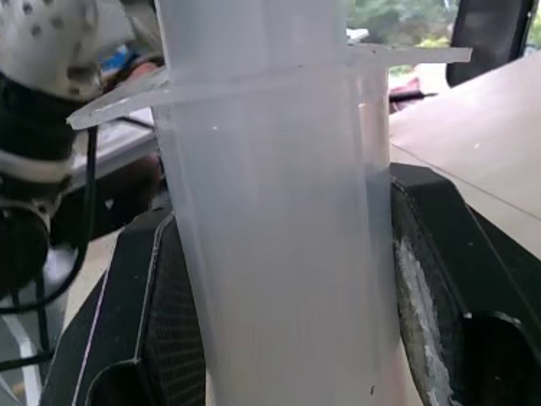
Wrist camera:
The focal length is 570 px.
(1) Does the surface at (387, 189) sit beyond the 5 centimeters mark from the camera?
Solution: yes
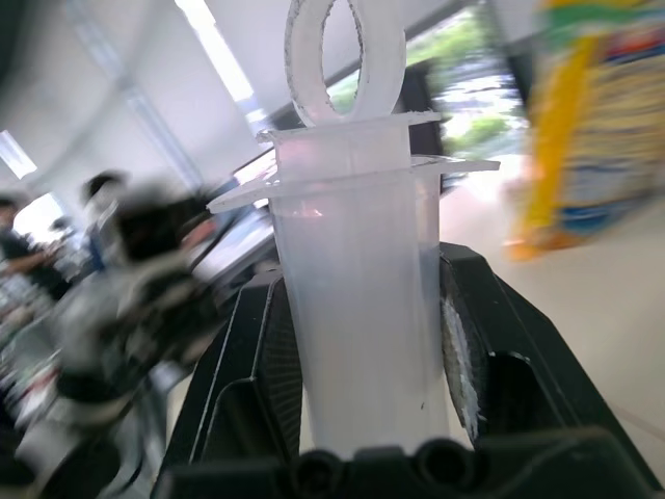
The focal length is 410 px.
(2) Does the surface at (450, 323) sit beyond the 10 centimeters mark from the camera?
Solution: no
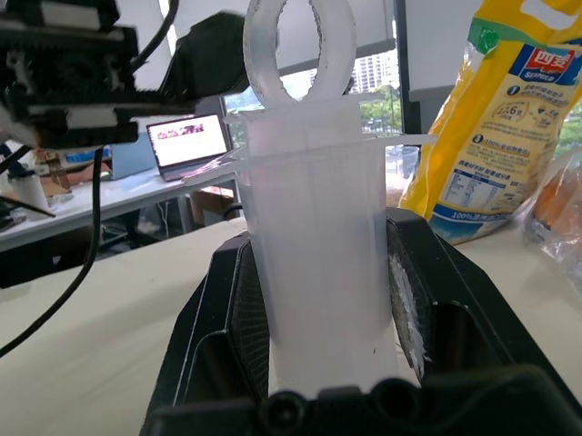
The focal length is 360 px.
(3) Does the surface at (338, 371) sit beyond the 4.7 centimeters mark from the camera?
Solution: yes
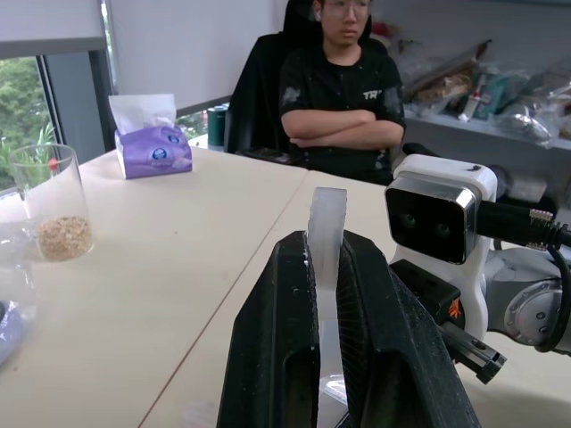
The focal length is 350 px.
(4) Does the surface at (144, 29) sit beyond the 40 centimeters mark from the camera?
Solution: yes
